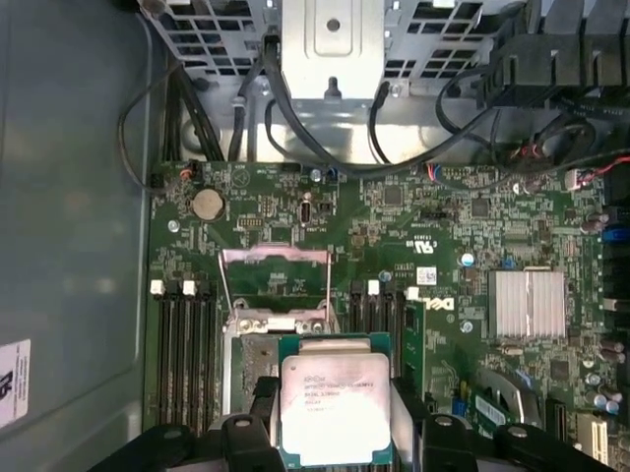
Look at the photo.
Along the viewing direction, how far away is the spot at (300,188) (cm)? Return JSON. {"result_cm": 26.2}
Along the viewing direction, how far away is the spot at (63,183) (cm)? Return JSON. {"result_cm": 17.3}
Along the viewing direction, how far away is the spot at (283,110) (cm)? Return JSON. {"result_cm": 20.0}
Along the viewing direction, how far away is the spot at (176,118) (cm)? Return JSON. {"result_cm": 28.0}
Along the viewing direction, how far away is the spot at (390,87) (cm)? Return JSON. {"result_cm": 27.7}
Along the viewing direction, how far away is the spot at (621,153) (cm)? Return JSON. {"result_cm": 24.2}
